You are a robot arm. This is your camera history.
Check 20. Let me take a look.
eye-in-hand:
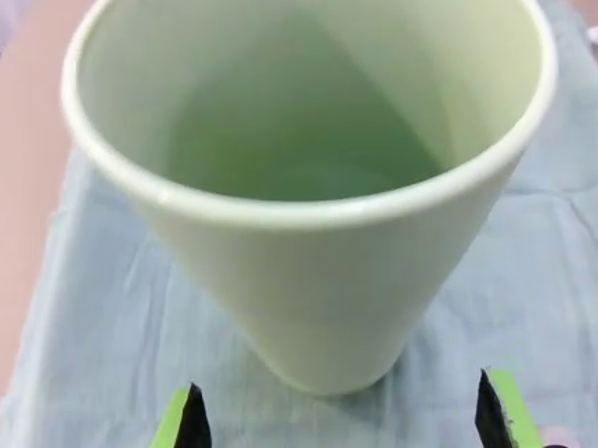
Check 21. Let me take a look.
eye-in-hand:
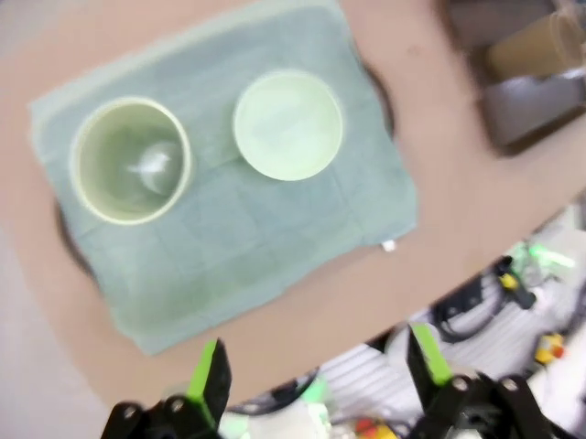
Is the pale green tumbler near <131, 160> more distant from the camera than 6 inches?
yes
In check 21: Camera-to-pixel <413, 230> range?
Roughly 17.4 inches.
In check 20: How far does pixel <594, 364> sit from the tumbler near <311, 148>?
It comes to 6.5 inches.
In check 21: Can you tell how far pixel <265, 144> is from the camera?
14.0 inches from the camera.
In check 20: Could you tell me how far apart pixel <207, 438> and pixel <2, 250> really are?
The distance is about 7.9 inches.
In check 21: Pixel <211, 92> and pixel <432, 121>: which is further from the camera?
Pixel <432, 121> is more distant.
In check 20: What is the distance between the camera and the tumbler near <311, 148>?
I'd say 5.3 inches.
